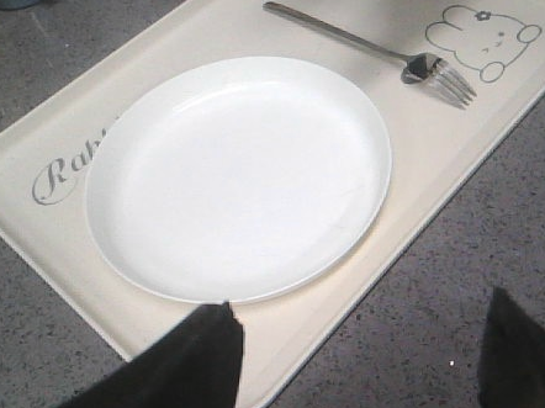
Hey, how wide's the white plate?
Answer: approx. 182 mm
